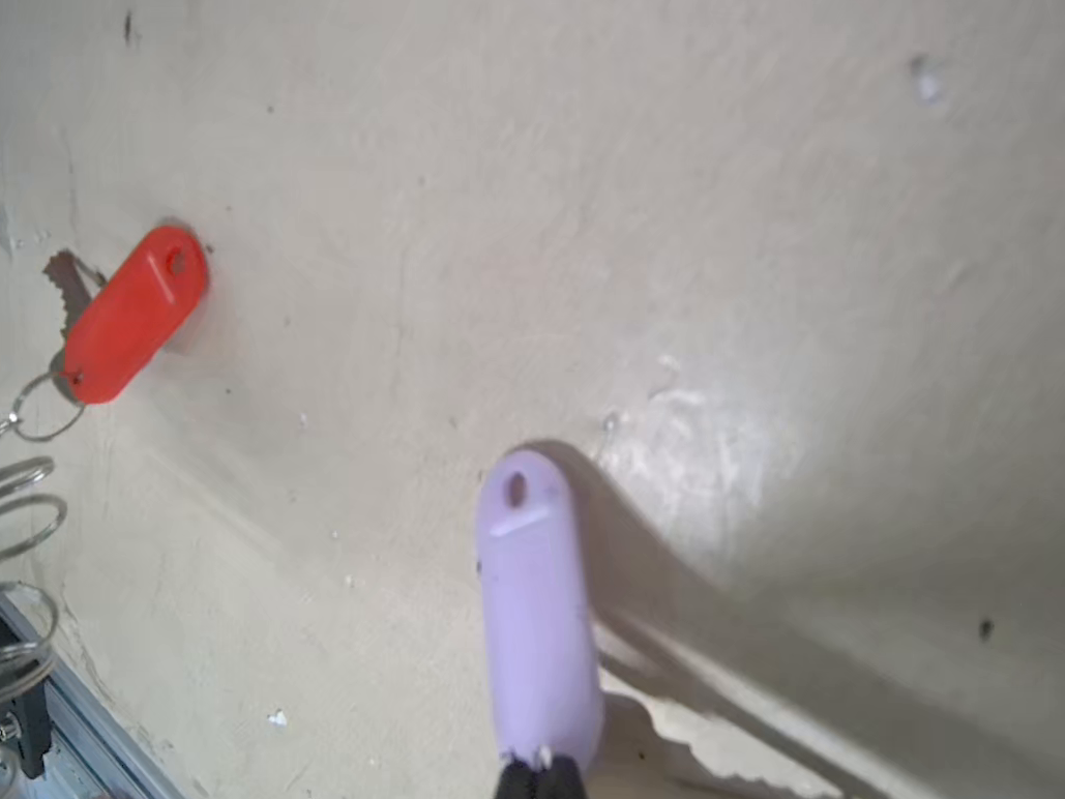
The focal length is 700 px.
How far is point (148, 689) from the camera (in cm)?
24.8
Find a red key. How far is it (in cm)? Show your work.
Location: (157, 286)
Edge pixels: (70, 391), (197, 240)
Size in pixels = sqrt((197 - 70)^2 + (391 - 240)^2) = 197 px
Real size: about 4.8 cm
Distance = focal length * real size / size in pixels = 700 * 4.8 / 197 = 17.1 cm
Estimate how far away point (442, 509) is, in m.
0.136
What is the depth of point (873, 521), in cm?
9.1
